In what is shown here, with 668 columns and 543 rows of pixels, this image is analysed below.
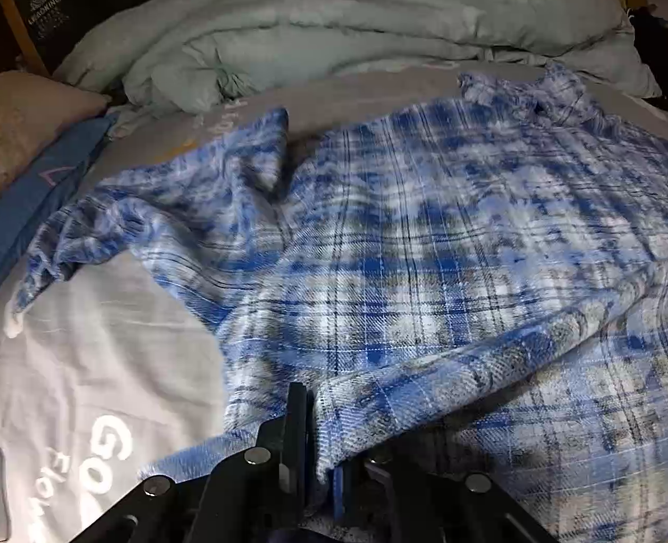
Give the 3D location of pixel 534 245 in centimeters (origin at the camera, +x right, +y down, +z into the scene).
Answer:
(12.1, -1.9, 16.9)

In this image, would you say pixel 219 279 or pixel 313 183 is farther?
pixel 313 183

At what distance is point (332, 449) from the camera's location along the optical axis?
0.084 meters

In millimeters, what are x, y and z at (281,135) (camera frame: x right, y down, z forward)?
(-45, -125, 275)

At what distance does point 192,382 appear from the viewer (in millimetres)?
153

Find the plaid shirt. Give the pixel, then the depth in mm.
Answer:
[440, 251], 177 mm

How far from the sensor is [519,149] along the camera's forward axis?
0.782ft

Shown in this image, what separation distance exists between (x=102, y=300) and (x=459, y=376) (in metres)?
0.256

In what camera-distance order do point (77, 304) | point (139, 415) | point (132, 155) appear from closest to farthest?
point (139, 415) → point (77, 304) → point (132, 155)

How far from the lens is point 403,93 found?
39.5 cm

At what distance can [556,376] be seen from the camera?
111 millimetres

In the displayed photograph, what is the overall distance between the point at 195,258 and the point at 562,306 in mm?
217

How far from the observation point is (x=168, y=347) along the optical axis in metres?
0.172

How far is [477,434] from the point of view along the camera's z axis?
106mm

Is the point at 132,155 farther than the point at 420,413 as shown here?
Yes

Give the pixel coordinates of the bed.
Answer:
(97,357)

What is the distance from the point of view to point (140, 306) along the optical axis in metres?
0.201

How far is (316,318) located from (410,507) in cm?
10.5

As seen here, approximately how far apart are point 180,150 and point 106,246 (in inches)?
8.32
